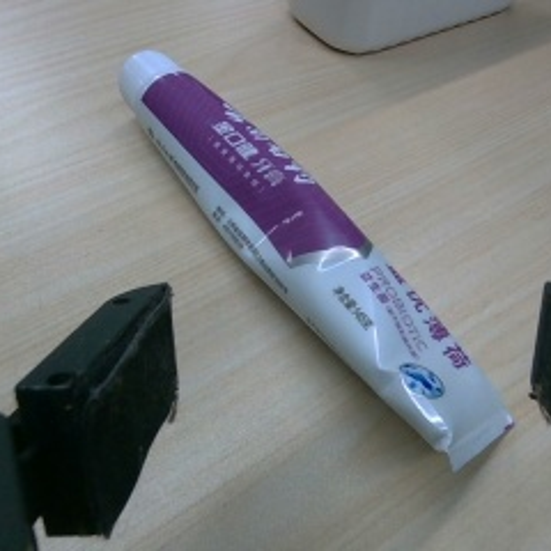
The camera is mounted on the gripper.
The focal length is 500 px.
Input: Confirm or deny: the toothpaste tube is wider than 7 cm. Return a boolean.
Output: false
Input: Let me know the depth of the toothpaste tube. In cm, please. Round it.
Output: 16
